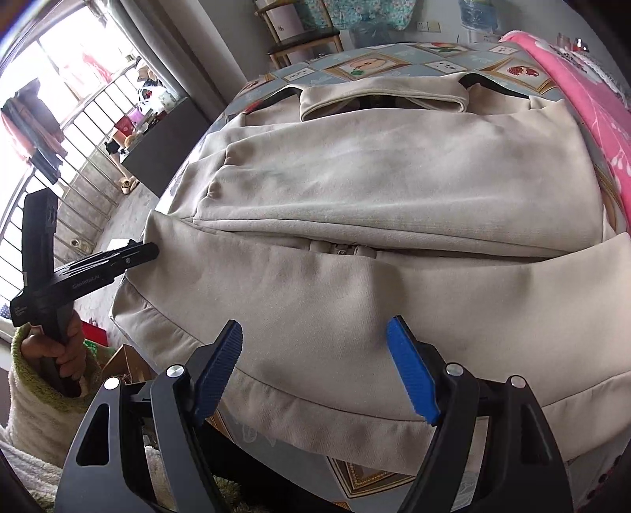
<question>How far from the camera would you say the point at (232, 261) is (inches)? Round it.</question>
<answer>roughly 7 in</answer>
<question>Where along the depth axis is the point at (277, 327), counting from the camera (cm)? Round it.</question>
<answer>roughly 14 cm</answer>
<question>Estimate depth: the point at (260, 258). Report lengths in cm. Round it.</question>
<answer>roughly 17 cm</answer>
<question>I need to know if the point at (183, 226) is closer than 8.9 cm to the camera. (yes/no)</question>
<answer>no</answer>
